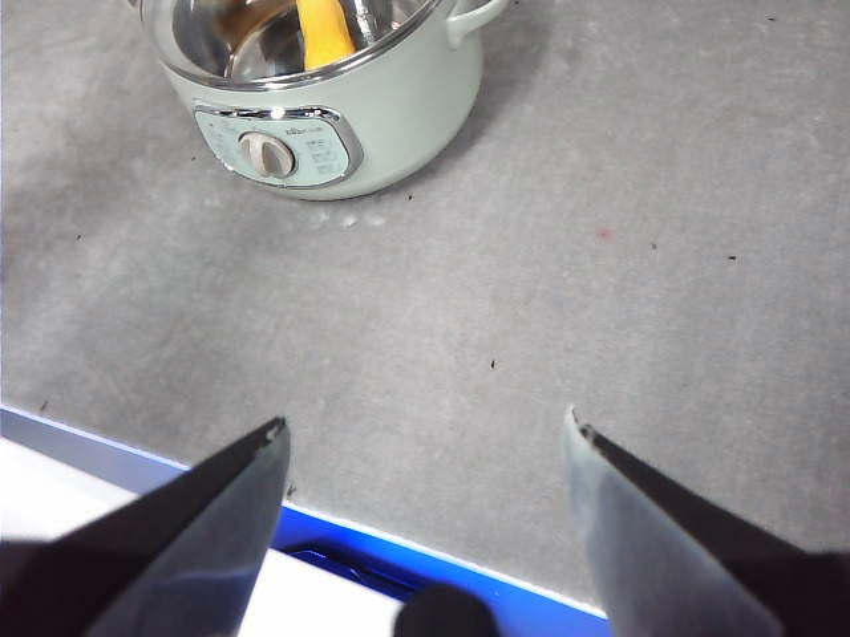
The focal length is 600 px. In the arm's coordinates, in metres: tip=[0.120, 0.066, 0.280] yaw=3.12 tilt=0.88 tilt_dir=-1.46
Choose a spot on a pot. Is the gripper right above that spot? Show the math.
Pot: at (326, 106)
Spot straight below the gripper: (501, 580)
Offset right in the image ~ -0.098 m
Offset up in the image ~ 0.274 m
Image right, in the arm's axes = (cos(yaw), sin(yaw)) = (cos(3.12), sin(3.12)) = (-1.000, 0.022)
Image up, in the arm's axes = (-sin(yaw), cos(yaw)) = (-0.022, -1.000)
Move = offset right * image right + offset up * image up = -0.098 * (-1.000, 0.022) + 0.274 * (-0.022, -1.000) = (0.092, -0.276) m
Goal = tip + move = (0.120, 0.066) + (0.092, -0.276) = (0.212, -0.210) m
Length of the move = sqrt(0.092**2 + (-0.276)**2) = 0.291 m
Lined up (within 0.02 m)? 0.291 >= 0.02, so no
